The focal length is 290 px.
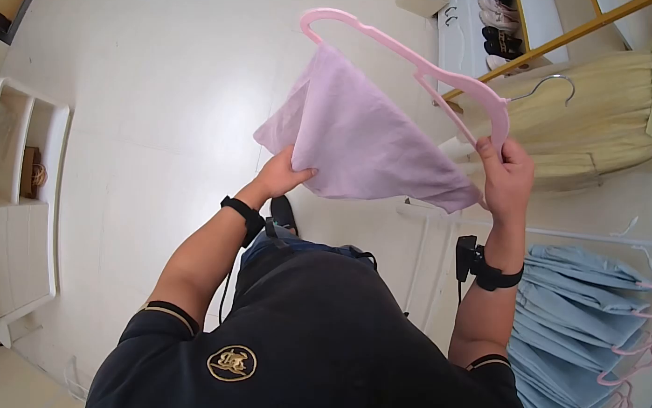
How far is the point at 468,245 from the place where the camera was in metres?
0.374

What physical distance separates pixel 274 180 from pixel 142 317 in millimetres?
328

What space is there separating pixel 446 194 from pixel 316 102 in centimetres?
24.5

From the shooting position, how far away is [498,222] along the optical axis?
12.38 inches

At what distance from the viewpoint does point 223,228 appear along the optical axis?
0.425 metres

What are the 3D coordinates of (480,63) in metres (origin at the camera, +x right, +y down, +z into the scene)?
(0.742, -0.632, 1.090)

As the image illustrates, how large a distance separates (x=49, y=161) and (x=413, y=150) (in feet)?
5.942

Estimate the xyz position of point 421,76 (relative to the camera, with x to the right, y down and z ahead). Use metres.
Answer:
(0.101, -0.129, 0.265)

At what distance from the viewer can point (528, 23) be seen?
2.326ft

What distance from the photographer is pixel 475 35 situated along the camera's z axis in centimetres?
110.8

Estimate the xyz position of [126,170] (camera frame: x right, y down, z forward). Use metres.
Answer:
(-1.037, -0.147, 1.224)

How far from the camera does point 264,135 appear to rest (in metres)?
0.680

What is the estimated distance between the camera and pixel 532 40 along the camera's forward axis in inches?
28.22

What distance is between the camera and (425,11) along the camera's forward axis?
1.391 m

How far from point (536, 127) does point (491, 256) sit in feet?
1.911

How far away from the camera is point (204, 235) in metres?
0.403
